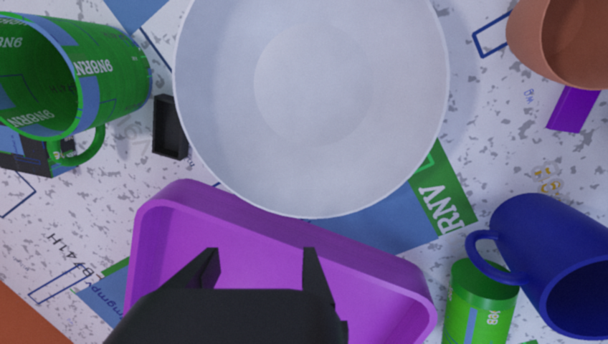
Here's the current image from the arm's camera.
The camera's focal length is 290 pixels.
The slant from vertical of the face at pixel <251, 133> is 53°.
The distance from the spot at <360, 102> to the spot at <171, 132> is 8.6 inches.
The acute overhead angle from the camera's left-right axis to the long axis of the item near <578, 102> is 83°.
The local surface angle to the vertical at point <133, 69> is 3°.
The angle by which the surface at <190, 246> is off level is 0°.
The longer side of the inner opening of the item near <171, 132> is 2.4 inches.
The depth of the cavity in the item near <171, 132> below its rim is 0.6 inches.
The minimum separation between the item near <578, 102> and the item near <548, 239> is 2.6 inches.
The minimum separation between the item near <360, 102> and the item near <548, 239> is 4.2 inches.
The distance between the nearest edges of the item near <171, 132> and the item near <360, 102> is 1.6 inches.
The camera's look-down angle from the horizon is 65°.
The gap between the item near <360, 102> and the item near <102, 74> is 2.5 inches.
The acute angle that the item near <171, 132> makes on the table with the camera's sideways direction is 75°.
